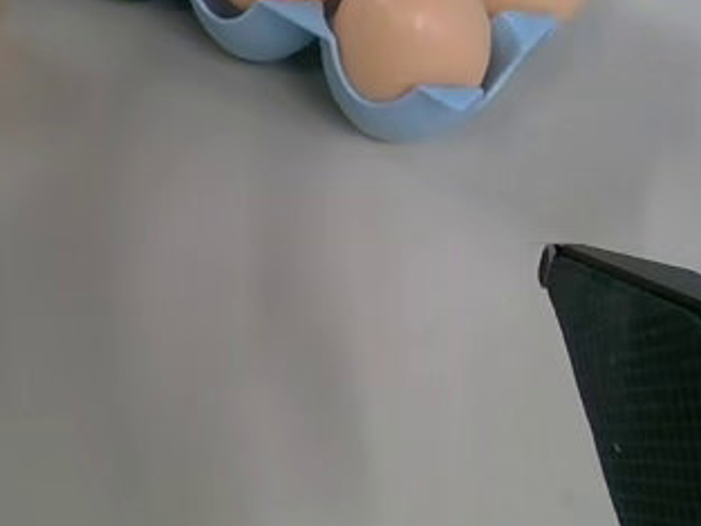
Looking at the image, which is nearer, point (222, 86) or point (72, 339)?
point (72, 339)

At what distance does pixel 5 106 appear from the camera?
8.78 inches

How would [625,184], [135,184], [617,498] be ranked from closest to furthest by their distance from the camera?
[617,498]
[135,184]
[625,184]

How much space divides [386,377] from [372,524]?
34 millimetres

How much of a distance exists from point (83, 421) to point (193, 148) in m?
0.088

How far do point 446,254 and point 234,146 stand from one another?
0.202ft

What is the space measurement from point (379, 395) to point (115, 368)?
2.12 inches

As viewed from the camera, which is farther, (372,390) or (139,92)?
(139,92)

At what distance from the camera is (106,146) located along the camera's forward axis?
221 mm

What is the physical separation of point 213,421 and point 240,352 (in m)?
0.018

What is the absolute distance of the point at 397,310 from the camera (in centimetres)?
20.4

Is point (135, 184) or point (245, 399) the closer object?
point (245, 399)

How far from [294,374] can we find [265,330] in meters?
0.012

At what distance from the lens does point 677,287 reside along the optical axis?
8.7 centimetres

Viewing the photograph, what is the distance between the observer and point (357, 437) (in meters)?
0.178

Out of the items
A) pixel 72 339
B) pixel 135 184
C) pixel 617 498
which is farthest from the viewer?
pixel 135 184

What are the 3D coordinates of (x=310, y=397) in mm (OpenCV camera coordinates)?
(-9, 27, 182)

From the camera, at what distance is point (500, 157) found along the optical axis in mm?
253

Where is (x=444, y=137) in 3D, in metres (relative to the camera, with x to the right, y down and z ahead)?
(0.026, -0.036, 0.255)

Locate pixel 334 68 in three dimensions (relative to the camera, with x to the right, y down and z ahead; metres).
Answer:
(-0.004, -0.050, 0.229)

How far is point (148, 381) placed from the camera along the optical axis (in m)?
0.175

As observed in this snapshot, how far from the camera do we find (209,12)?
0.236m

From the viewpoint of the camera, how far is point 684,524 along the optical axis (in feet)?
0.270
